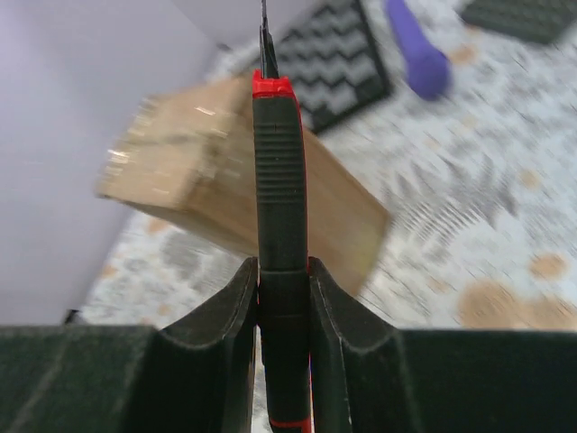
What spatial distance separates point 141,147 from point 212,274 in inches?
10.42

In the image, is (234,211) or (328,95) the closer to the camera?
(234,211)

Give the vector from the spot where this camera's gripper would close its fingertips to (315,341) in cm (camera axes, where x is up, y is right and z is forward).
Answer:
(-1.7, 0.9, -4.4)

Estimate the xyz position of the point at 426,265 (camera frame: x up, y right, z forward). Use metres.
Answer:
(-0.042, 0.128, 0.328)

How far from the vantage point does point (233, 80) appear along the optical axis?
238 mm

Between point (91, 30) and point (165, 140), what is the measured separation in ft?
2.15

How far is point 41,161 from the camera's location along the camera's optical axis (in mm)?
696

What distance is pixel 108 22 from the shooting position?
2.464ft

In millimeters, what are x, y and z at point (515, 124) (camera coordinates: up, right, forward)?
(92, 216, 335)

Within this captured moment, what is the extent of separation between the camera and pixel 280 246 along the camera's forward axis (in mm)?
113

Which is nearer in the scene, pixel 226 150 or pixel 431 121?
pixel 226 150

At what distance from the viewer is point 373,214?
349 mm

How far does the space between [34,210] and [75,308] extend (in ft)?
0.75

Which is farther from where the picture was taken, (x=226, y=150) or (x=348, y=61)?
(x=348, y=61)

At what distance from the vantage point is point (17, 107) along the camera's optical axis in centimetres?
66.0

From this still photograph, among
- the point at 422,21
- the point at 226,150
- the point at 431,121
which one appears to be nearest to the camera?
the point at 226,150

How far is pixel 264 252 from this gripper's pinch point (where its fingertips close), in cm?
3.7

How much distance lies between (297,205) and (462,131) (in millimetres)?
323

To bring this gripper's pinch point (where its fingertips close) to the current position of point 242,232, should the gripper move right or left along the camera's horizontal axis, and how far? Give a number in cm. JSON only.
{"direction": "left", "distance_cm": 3.1}

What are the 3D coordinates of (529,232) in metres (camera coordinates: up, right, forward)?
(-0.010, 0.197, 0.287)

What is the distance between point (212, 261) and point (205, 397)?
1.599 feet

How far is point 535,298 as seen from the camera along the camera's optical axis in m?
0.27

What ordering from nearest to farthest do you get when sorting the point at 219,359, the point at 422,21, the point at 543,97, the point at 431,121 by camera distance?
the point at 219,359, the point at 543,97, the point at 431,121, the point at 422,21

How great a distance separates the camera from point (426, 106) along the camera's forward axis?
409 mm

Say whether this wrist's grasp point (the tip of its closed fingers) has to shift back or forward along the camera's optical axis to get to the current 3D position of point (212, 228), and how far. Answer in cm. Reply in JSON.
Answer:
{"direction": "forward", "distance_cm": 9.4}

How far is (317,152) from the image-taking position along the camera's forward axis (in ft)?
0.92

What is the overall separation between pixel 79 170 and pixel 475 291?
76.9cm
